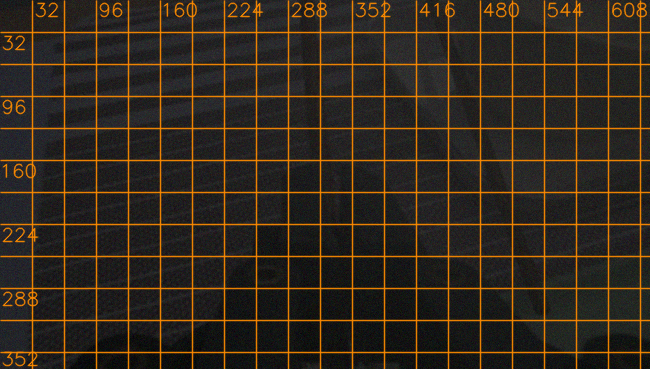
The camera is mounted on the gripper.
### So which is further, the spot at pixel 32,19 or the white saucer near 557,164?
the spot at pixel 32,19

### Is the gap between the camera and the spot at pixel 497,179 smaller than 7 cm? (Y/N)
N

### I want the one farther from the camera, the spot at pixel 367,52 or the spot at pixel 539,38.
the spot at pixel 367,52

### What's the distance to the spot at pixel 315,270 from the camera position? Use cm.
7.7 cm

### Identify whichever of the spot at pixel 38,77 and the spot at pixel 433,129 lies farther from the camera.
the spot at pixel 38,77

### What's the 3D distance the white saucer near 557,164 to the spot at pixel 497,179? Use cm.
5.2 cm

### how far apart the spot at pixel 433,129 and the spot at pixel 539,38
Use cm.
5.7 cm

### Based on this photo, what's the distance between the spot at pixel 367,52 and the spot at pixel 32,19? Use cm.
26.1 cm

